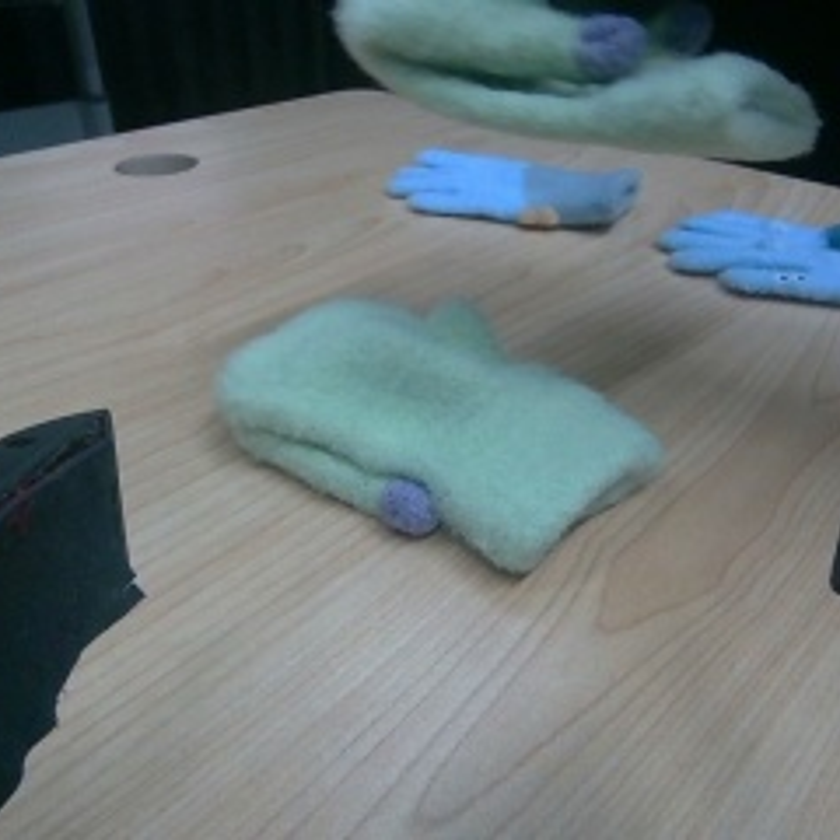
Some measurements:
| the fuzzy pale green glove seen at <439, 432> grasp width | 4in |
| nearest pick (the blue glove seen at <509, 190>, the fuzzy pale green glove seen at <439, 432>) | the fuzzy pale green glove |
